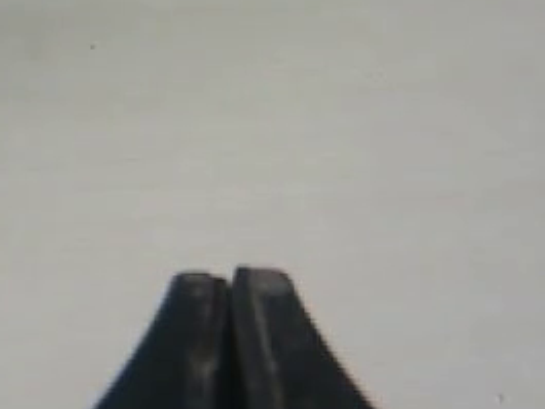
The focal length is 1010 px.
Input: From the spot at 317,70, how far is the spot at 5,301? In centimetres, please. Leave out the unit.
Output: 18.8
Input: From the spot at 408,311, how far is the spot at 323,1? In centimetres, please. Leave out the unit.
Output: 21.2
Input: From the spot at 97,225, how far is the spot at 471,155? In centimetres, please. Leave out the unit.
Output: 15.9
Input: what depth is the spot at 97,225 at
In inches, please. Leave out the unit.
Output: 15.3
